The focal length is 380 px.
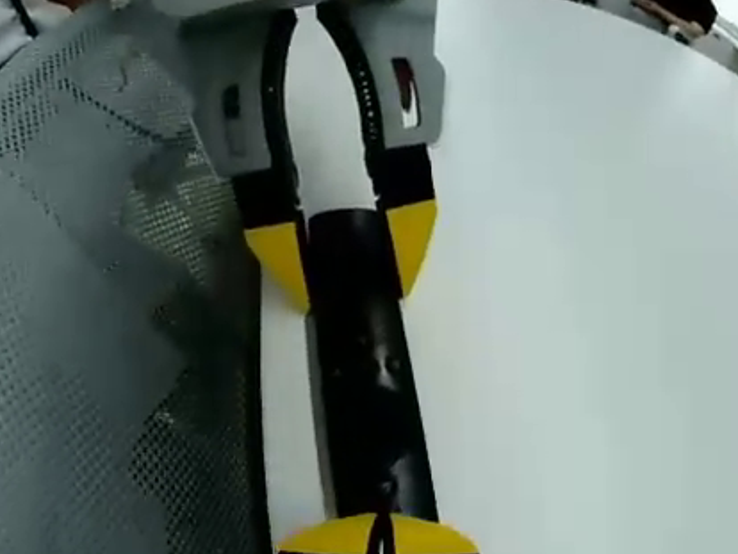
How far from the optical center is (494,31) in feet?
1.228

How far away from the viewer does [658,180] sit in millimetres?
231

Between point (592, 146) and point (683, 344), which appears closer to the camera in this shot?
point (683, 344)

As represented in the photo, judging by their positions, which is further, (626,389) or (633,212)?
(633,212)

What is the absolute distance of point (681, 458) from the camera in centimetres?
12.6

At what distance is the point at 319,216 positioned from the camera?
7.74 inches

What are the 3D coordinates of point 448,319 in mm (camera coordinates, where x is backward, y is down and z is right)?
(-173, 20, 37)

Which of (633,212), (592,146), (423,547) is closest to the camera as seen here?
(423,547)

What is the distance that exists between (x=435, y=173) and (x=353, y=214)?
0.219ft

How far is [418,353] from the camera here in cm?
16.5

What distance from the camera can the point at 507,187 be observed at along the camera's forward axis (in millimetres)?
219

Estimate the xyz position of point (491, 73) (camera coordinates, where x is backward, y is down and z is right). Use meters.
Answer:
(-0.304, -0.195, 0.111)

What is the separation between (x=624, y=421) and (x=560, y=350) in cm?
5.0

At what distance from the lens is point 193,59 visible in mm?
111

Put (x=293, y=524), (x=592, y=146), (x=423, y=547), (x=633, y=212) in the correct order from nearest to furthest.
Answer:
1. (x=423, y=547)
2. (x=293, y=524)
3. (x=633, y=212)
4. (x=592, y=146)

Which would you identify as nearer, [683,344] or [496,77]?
[683,344]

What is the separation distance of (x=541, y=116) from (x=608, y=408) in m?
0.231

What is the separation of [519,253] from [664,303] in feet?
0.324

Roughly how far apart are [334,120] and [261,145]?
0.468 feet

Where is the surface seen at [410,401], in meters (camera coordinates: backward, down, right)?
(-0.147, 0.051, 0.017)

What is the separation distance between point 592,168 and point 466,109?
0.105 m

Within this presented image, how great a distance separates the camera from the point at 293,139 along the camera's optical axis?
250mm

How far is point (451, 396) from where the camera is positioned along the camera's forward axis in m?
0.154
